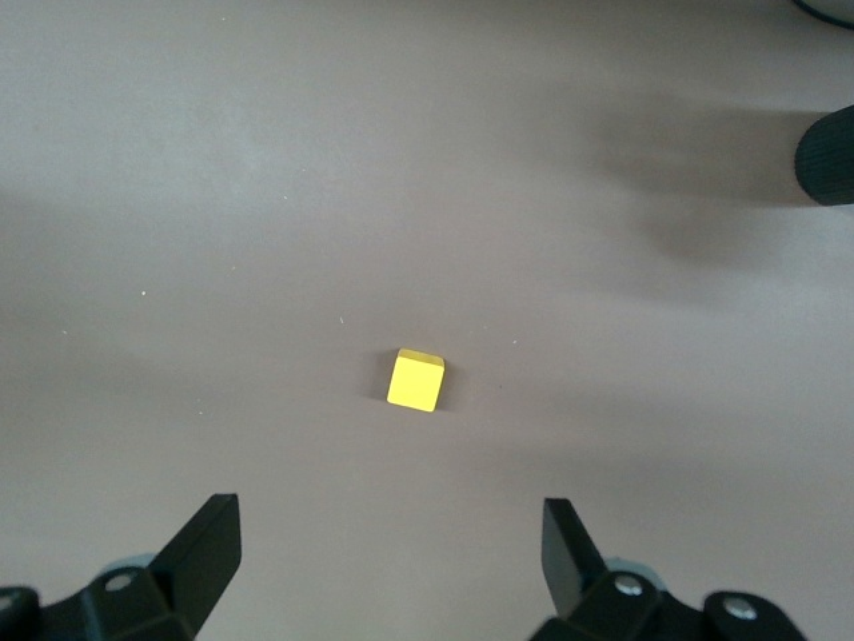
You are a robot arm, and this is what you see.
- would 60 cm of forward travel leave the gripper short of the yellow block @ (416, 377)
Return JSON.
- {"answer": false}
